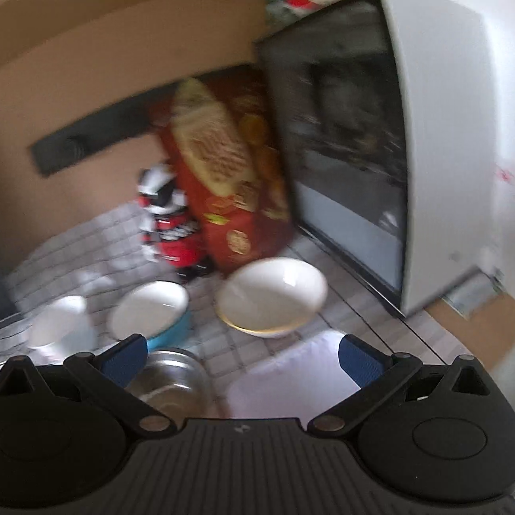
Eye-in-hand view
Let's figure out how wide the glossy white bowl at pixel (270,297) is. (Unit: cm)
14.7 cm.
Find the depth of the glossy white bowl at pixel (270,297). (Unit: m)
0.441 m.
